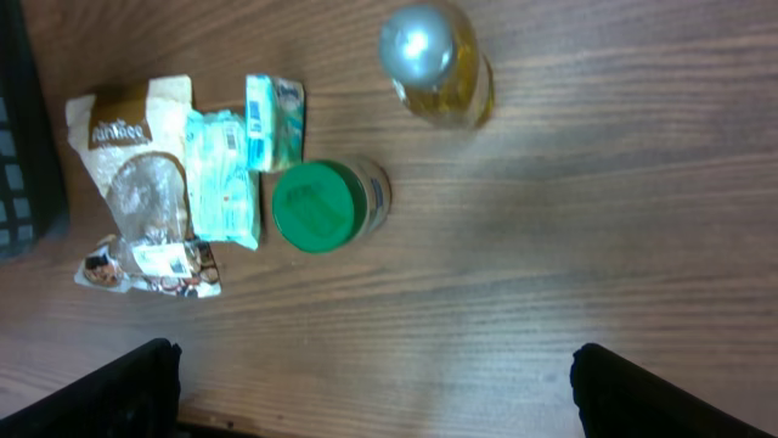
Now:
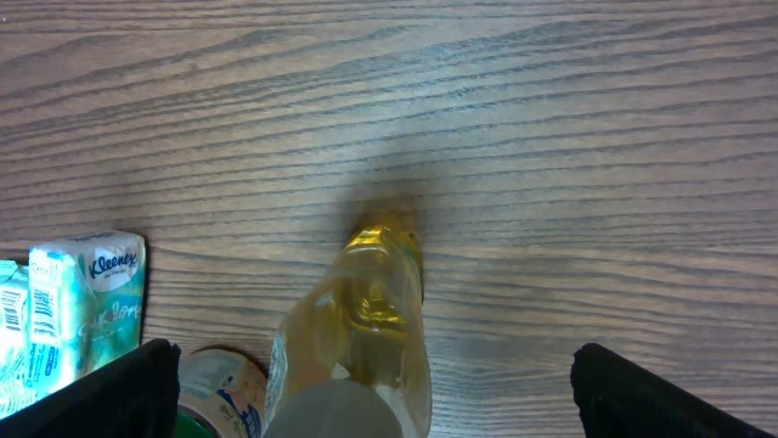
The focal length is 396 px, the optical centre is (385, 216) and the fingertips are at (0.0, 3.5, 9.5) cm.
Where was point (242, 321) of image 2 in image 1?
[368, 138]
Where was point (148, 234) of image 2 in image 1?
[304, 82]
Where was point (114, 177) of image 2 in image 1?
[282, 47]
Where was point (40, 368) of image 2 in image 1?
[254, 153]
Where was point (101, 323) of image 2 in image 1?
[282, 132]
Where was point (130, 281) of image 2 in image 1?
[296, 110]
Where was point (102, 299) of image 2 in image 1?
[283, 115]
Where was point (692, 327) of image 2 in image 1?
[728, 103]
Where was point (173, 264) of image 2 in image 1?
[321, 102]
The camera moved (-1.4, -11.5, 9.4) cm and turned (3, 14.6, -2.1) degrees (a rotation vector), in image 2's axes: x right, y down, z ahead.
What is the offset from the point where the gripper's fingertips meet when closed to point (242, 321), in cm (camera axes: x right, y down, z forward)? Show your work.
In image 1: (368, 138)
Lens distortion: small
Without the rotation = (368, 138) rotated by (-3, -14.6, 2.1) degrees = (267, 154)
Shift in y = 154 - 321 = -167 px
Pixels from centre = 154 - 216 = -62 px
Depth = (focal length * move down - pixels from centre * move ahead) / shift = (396 * (-11.5) - (-62) * 9.4) / (-167) = (-4554 - (-582.8)) / (-167) = -3971.2 / (-167) = 23.8 cm
Right of the camera = (x - centre x) * depth / focal length = (242 - 385) * 23.8 / 396 = -8.6 cm
Down from the camera = (y - centre y) * depth / focal length = (321 - 216) * 23.8 / 396 = 6.3 cm
Offset = (right, down, depth) - fingertips = (-8.6, 6.3, 23.8) - (0.0, 3.5, 9.5) = (-8.6, 2.8, 14.3) cm
Between the fingers? no
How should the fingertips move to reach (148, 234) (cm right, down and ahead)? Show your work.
In image 1: (304, 82)
Lens distortion: small
Without the rotation = (304, 82) rotated by (-3, -14.6, 2.1) degrees = (198, 89)
Shift in y = 89 - 234 = -145 px
Pixels from centre = 89 - 216 = -127 px
Depth = (focal length * move down - pixels from centre * move ahead) / shift = (396 * (-11.5) - (-127) * 9.4) / (-145) = (-4554 - (-1193.8)) / (-145) = -3360.2 / (-145) = 23.2 cm
Right of the camera = (x - centre x) * depth / focal length = (148 - 385) * 23.2 / 396 = -13.9 cm
Down from the camera = (y - centre y) * depth / focal length = (234 - 216) * 23.2 / 396 = 1.1 cm
Offset = (right, down, depth) - fingertips = (-13.9, 1.1, 23.2) - (0.0, 3.5, 9.5) = (-13.9, -2.4, 13.7) cm
Between the fingers? no
